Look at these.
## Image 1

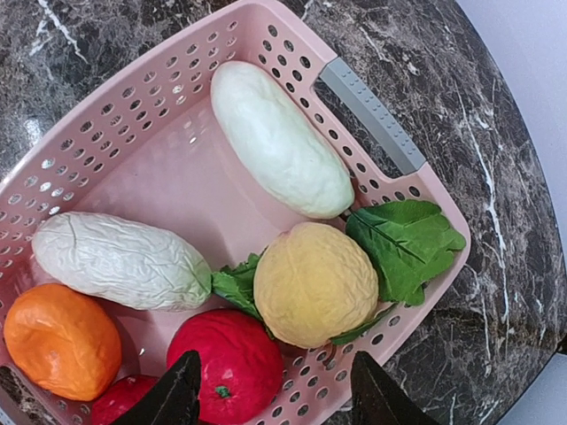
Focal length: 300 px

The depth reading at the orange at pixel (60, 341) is 13.5 cm.
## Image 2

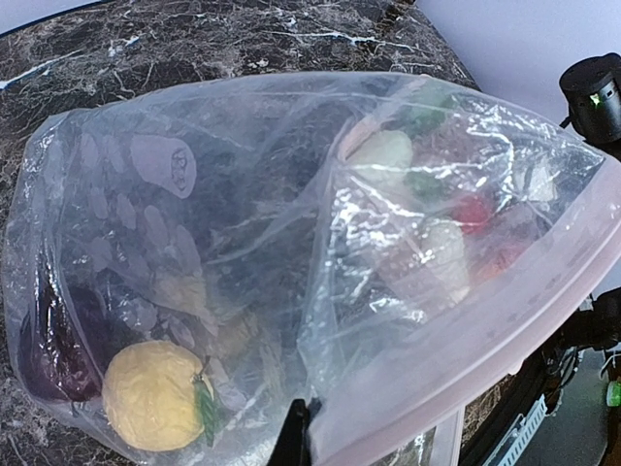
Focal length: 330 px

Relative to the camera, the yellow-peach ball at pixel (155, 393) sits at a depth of 18.6 cm.
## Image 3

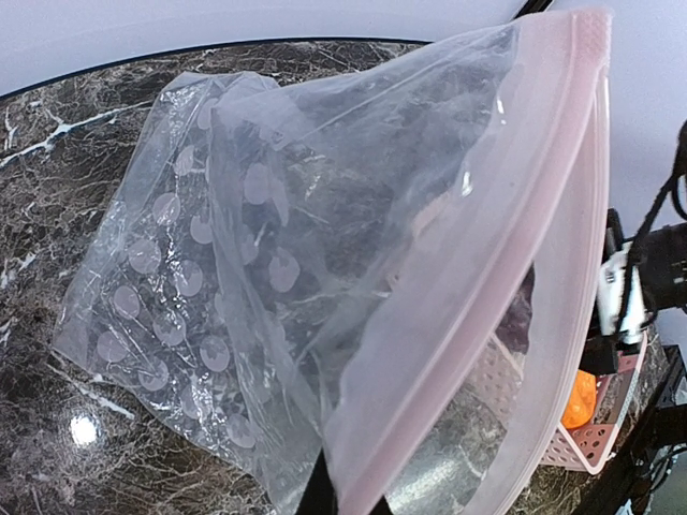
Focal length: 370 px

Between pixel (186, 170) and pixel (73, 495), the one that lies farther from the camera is pixel (186, 170).
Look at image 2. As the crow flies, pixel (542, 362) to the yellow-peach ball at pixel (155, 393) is 56.0 cm.
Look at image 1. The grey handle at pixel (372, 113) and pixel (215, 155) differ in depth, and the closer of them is the grey handle at pixel (372, 113).
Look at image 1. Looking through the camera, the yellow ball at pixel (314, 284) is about 15.0 cm away.
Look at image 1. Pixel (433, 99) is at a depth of 26.8 cm.
